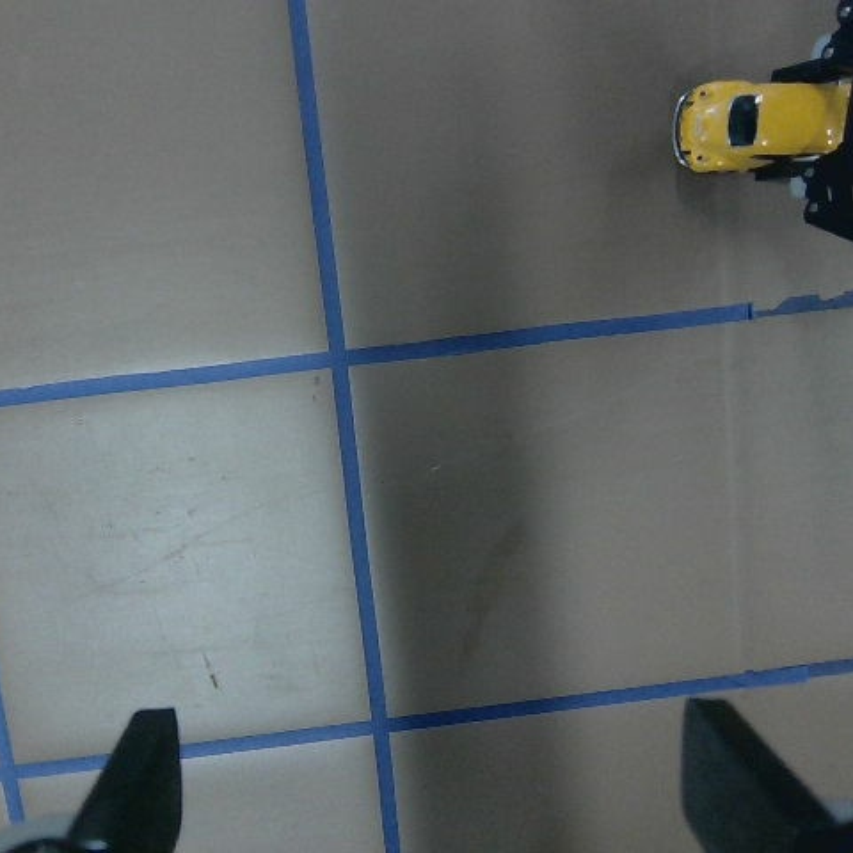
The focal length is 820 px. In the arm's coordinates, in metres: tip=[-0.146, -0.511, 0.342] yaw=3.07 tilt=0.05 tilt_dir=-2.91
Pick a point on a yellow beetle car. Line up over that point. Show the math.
Yellow beetle car: pixel (733, 125)
Where the gripper would land: (359, 466)
Error right in the picture ~ 0.199 m
Error up in the picture ~ 0.186 m
Picture right, in the arm's axes = (cos(yaw), sin(yaw)) = (cos(3.07), sin(3.07)) = (-0.997, 0.072)
Picture up, in the arm's axes = (-sin(yaw), cos(yaw)) = (-0.072, -0.997)
Move = error right * picture right + error up * picture up = 0.199 * (-0.997, 0.072) + 0.186 * (-0.072, -0.997) = (-0.212, -0.171) m
Goal = tip + move = (-0.146, -0.511) + (-0.212, -0.171) = (-0.358, -0.682) m
Distance to move = sqrt((-0.212)**2 + (-0.171)**2) = 0.272 m
Lined up already (within 0.02 m)? 0.272 >= 0.02, so no
